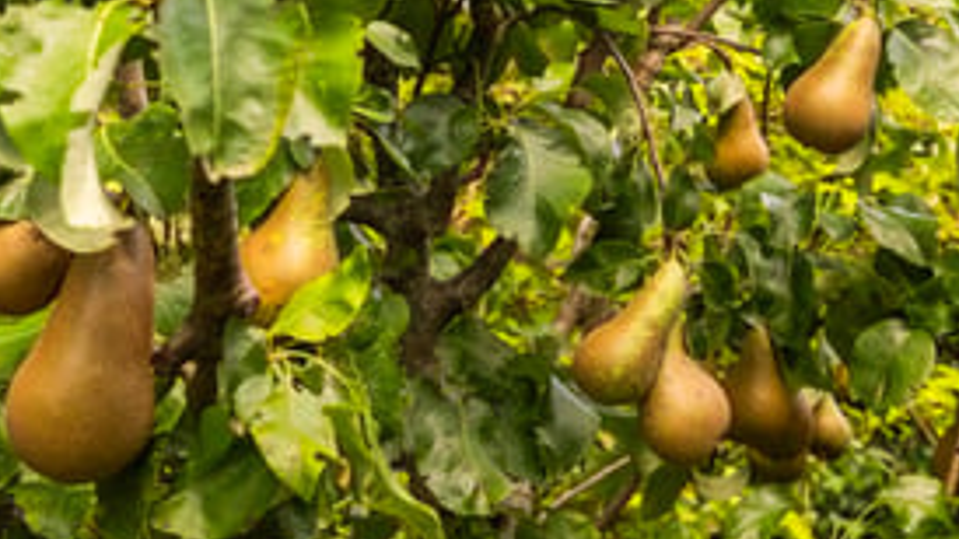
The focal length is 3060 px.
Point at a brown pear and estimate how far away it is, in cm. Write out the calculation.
Position in the image: (92, 369)
Opposite edges: (57, 481), (134, 229)
Apparent span = sqrt((134 - 57)**2 + (481 - 229)**2) = 264 px
Physical span ~ 12.4 cm
Depth = focal length * physical span / apparent span = 3060 * 12.4 / 264 = 143.7 cm
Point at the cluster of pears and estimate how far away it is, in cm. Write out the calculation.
Position in the image: (698, 393)
Opposite edges: (589, 330), (838, 449)
Apparent span = sqrt((838 - 589)**2 + (449 - 330)**2) = 276 px
Physical span ~ 17.1 cm
Depth = focal length * physical span / apparent span = 3060 * 17.1 / 276 = 189.6 cm
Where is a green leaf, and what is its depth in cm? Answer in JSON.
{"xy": [229, 68], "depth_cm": 127.5}
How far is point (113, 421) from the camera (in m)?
1.448
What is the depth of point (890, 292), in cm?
214.0
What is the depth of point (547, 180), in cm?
184.0
